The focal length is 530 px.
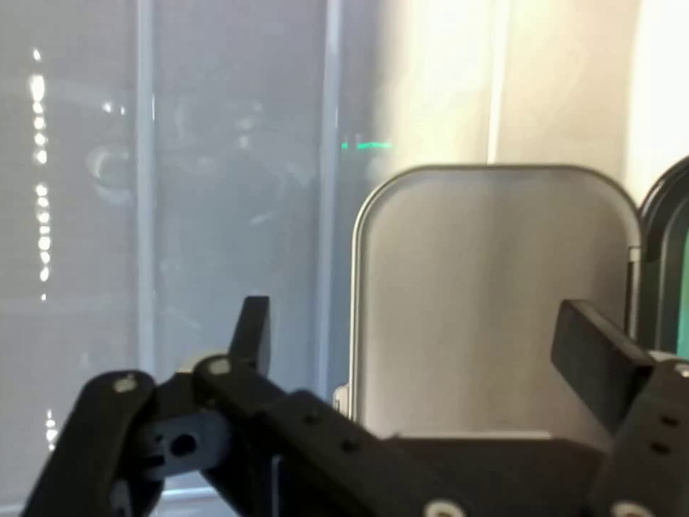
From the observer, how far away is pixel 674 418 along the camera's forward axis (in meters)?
0.095

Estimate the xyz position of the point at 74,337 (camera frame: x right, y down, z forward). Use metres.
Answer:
(-0.149, 0.043, 0.282)

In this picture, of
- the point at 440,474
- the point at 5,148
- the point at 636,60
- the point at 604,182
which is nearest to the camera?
the point at 440,474

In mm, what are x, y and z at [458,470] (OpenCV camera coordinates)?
(18, 34, 86)

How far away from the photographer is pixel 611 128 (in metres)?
0.357

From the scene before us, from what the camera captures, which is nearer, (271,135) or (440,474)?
(440,474)

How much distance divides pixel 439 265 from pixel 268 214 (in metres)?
0.122

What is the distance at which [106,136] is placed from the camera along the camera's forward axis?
27.5 centimetres

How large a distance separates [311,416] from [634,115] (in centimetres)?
35.4

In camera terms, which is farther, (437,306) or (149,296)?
(149,296)

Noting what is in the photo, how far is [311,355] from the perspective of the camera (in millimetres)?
321

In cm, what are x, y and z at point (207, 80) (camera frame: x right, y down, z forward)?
(-7.6, -9.8, 28.6)

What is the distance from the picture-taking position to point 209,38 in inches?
11.16

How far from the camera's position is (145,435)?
9.6cm

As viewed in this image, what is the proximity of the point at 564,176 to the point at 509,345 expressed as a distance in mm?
71

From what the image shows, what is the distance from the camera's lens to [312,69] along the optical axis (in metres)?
0.301

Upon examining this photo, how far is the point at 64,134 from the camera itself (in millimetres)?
269

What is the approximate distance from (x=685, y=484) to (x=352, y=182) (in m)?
0.254

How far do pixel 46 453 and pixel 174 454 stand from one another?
226mm

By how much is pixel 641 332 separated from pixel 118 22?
0.284m

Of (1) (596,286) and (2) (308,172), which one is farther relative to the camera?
(2) (308,172)

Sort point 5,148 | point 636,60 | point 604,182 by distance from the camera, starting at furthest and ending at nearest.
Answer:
point 636,60 > point 5,148 > point 604,182

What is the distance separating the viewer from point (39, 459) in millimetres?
283
